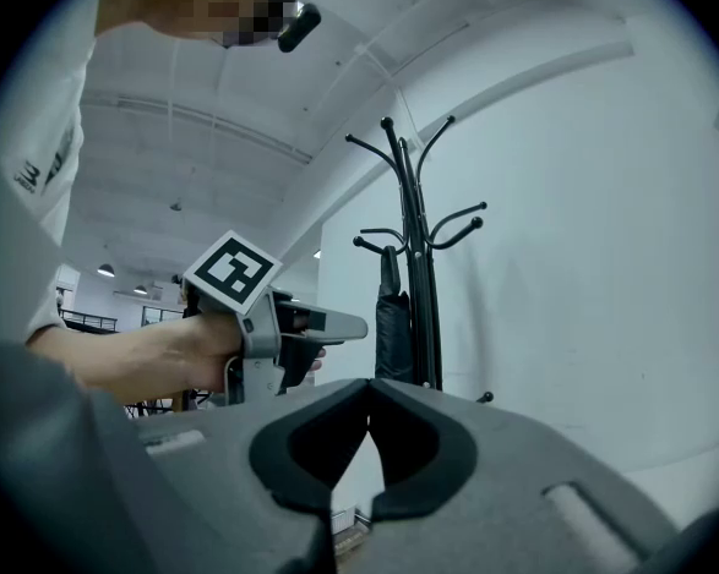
Please tell me the depth of the point at [390, 301] as seen from the camera. roughly 326 mm
What's the depth of the point at [398, 114] in this frame? roughly 1023 mm
How far from the camera would you say the point at [219, 333] is? roughly 144 mm
